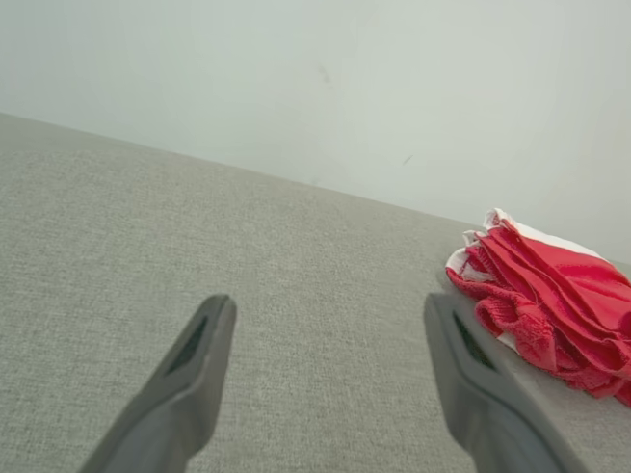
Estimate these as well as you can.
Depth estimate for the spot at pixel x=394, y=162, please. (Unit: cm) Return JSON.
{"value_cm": 69.4}

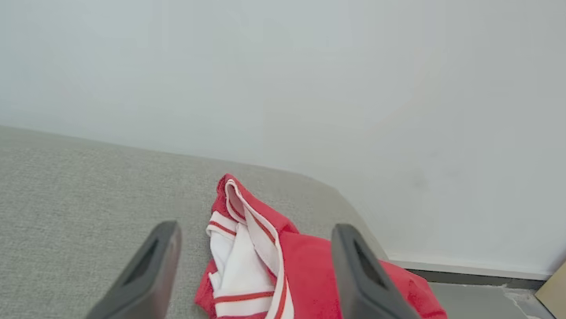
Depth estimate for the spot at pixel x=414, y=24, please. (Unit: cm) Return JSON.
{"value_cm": 58.5}

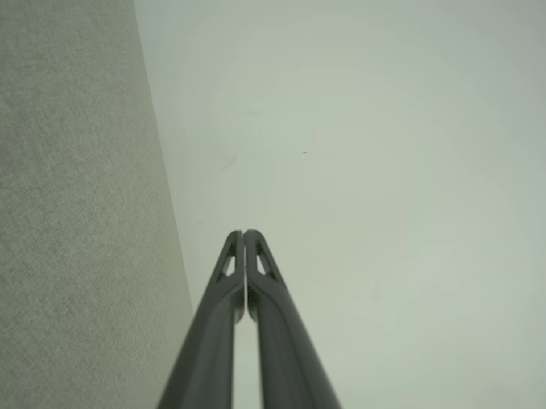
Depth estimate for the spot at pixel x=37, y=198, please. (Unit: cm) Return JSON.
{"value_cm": 12.5}

